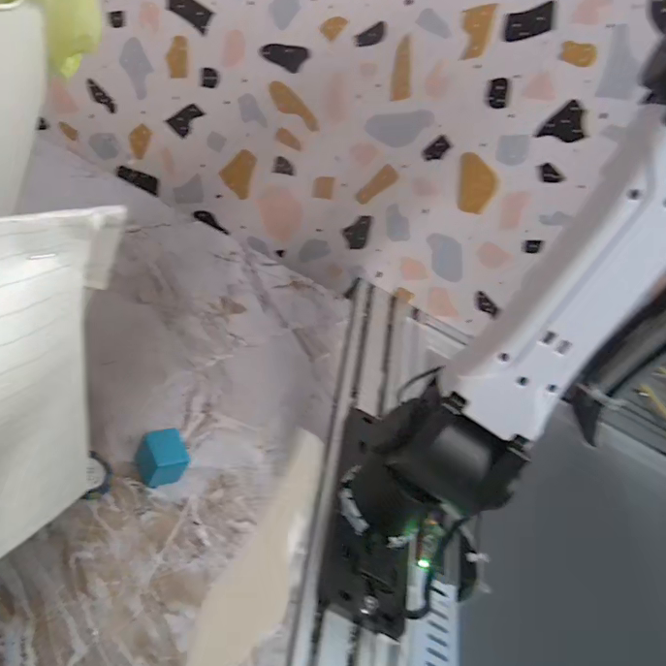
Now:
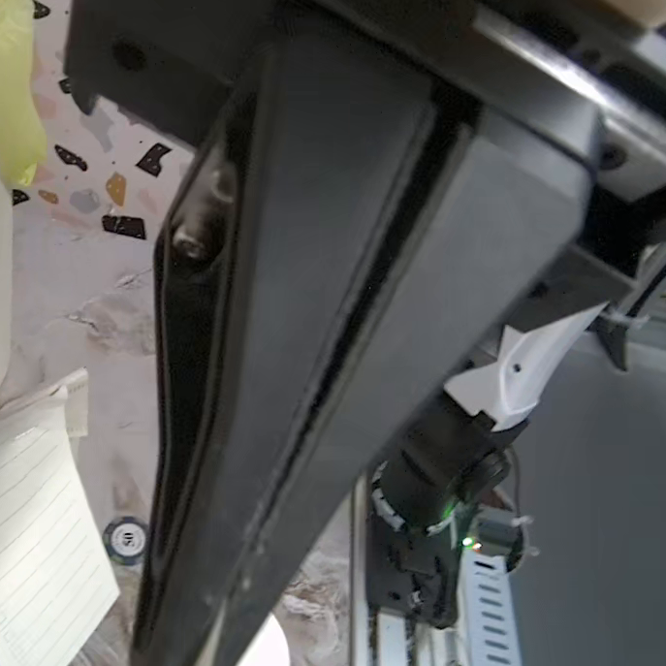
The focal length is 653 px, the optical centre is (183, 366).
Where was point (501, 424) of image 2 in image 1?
[496, 435]
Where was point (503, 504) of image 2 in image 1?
[464, 540]
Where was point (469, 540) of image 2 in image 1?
[426, 563]
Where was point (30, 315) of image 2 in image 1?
hidden
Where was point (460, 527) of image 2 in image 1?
[420, 548]
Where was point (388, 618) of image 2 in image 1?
[335, 617]
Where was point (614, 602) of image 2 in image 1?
[553, 657]
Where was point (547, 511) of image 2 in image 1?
[503, 555]
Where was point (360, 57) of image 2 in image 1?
moved
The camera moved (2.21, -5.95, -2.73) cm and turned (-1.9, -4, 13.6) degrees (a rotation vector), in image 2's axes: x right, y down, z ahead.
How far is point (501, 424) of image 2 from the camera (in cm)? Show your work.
In image 1: (496, 435)
Lens distortion: small
Corrected for the turn = (496, 435) rotated by (1.9, 4, -13.6) degrees = (559, 332)
Disparity in y = 332 - 424 = -92 px
Pixels from centre = 332 - 366 = -34 px
Depth = (focal length × move down - pixels from centre × move ahead) / disparity = (653 × (-5.95) - (-34) × (-2.73)) / (-92) = (-3885.35 - 92.82) / (-92) = -3978.17 / (-92) = 43.2 cm
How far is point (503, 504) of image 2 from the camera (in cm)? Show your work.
In image 1: (464, 540)
Lens distortion: small, but non-square pixels can throw off triangulation
Depth by eye ≈ 57.4 cm
